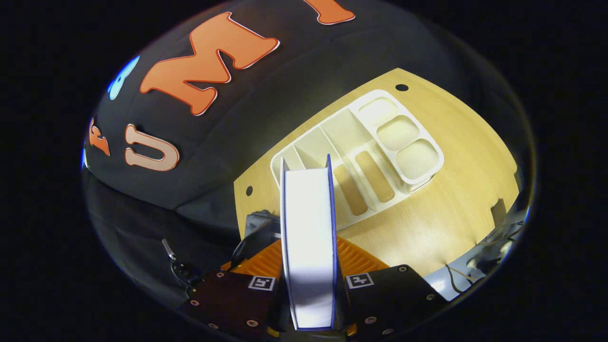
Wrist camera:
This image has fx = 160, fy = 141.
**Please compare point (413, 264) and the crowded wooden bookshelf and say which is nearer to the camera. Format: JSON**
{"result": null}

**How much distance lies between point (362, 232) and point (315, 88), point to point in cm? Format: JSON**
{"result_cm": 53.9}

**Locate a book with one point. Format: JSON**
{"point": [308, 237]}

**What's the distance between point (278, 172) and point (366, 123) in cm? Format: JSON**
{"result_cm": 24.5}

